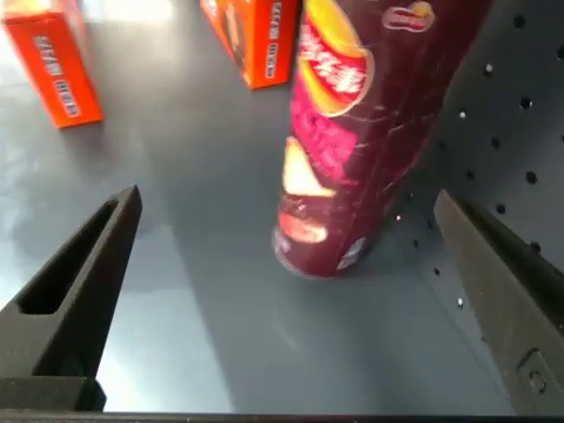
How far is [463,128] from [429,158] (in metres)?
0.033

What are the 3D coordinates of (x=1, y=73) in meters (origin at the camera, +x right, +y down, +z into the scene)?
(-0.280, -0.138, 0.366)

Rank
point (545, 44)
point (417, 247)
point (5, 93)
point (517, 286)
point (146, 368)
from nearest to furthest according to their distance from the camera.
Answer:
1. point (517, 286)
2. point (545, 44)
3. point (146, 368)
4. point (417, 247)
5. point (5, 93)

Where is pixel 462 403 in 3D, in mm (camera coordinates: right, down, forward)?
(113, 120, 244)

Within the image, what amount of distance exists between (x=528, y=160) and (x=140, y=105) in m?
0.314

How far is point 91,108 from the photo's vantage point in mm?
326

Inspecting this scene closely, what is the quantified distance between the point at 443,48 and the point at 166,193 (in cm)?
23.3

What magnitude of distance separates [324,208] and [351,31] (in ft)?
0.312

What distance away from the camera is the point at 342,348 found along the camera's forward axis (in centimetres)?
25.4

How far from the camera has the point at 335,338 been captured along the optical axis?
257mm

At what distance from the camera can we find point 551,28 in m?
0.168

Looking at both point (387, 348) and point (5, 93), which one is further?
point (5, 93)

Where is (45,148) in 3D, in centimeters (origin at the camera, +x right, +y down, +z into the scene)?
(-20.4, -5.4, 31.8)

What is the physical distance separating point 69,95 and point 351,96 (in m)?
0.264

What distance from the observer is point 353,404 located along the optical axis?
9.29 inches

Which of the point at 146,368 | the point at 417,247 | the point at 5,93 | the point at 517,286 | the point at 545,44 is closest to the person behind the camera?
the point at 517,286

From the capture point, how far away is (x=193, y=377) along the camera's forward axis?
233 mm

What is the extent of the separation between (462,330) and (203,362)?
17.3 cm

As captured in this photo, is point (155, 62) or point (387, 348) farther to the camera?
point (155, 62)

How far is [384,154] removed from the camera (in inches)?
6.59

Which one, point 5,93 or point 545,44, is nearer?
point 545,44

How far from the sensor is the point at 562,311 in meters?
0.081

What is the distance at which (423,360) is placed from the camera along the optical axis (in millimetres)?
256
